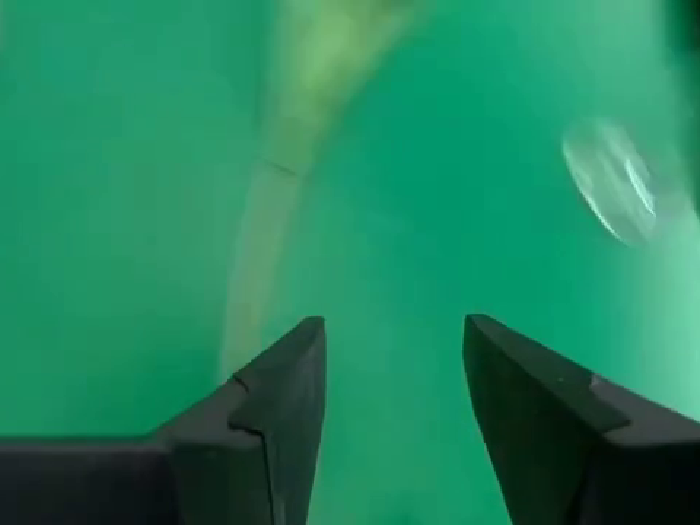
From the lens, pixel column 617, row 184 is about 25.4 centimeters away.
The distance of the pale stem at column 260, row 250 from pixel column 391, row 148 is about 7.7 centimeters.
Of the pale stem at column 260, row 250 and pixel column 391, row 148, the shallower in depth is the pale stem at column 260, row 250.
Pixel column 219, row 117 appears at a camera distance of 19.0 centimeters.
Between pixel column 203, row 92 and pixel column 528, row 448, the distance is 17.5 centimeters.
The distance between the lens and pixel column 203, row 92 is 19.0 centimeters.
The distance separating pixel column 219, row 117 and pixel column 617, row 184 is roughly 20.7 centimeters.
